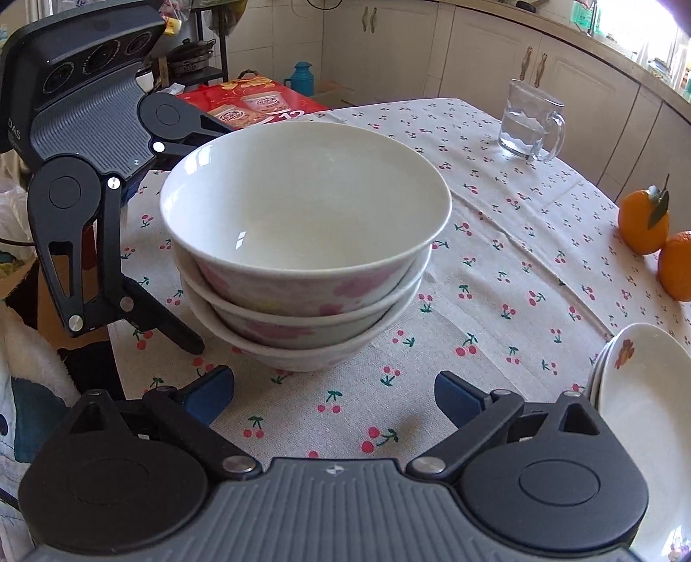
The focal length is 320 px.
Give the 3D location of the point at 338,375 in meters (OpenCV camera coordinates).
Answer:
(0.002, 0.040, 0.164)

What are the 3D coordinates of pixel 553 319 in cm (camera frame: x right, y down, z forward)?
(16.0, 1.6, 19.6)

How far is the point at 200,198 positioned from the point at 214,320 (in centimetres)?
5.3

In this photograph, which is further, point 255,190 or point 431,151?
point 431,151

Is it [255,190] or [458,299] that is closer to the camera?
[255,190]

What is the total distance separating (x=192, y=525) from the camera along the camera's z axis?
0.037 m

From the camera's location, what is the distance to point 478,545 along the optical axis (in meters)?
0.033

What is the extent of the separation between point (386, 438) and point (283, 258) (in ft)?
0.331

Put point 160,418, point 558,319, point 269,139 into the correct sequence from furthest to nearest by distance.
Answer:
point 558,319
point 269,139
point 160,418

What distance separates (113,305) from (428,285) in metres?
0.183

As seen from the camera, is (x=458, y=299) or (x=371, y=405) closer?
(x=371, y=405)

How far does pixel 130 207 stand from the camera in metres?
0.241

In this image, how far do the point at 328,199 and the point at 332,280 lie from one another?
8.7cm

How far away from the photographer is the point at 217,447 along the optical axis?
0.062 m

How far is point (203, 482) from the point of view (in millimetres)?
48

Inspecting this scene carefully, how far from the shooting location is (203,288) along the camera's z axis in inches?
4.08

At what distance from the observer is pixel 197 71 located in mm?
1059

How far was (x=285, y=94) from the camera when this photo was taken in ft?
1.613

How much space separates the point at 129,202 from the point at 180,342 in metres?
0.181

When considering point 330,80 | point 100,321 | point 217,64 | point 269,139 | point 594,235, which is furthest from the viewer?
point 330,80

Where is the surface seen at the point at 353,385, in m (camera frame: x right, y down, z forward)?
(0.009, 0.045, 0.161)

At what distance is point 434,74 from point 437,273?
131.3 cm

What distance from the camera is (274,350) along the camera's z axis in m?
0.117
